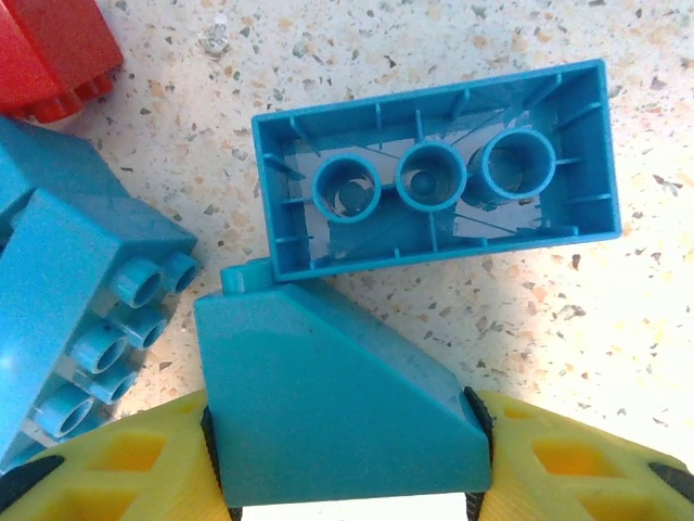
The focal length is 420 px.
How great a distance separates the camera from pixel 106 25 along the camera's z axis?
3.91 inches

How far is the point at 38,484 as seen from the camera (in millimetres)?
56

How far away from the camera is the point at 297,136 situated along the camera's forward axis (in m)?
0.097

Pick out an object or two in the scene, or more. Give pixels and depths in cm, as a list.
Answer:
- upside-down light blue brick (434, 179): 9.7 cm
- red brick (49, 49): 7.8 cm
- light blue sloped brick (342, 402): 7.3 cm

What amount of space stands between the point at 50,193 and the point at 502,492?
94mm

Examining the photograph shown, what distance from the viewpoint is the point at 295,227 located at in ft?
0.318

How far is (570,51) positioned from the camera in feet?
0.310

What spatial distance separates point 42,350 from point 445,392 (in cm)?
7.6

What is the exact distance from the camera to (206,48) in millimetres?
102

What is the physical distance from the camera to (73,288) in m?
0.076

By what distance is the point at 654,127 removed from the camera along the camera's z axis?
0.094m

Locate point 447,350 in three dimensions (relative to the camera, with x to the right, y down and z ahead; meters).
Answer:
(0.024, 0.022, 0.102)

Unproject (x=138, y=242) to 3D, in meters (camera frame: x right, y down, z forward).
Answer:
(-0.040, -0.003, 0.080)

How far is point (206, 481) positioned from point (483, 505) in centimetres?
4.9

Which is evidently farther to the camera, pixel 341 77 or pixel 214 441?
pixel 341 77

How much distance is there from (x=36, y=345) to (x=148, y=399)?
0.039 m

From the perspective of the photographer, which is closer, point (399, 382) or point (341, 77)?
point (399, 382)
